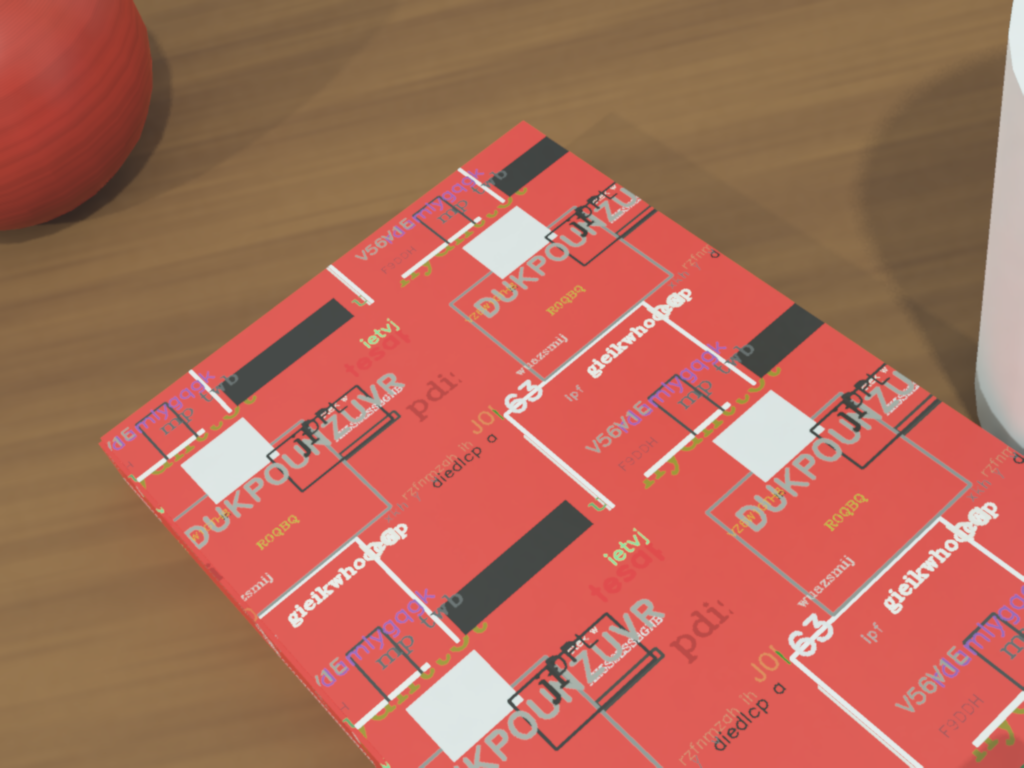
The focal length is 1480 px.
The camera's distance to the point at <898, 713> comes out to 247 mm.
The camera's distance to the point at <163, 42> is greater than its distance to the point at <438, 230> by 88 mm.
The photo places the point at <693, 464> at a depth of 283 mm.
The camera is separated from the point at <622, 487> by 283 mm.
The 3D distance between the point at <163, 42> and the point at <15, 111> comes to 94 mm.
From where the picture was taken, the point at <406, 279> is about 326 mm away.
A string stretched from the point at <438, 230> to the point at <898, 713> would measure 148 mm.
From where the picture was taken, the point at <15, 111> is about 334 mm away.
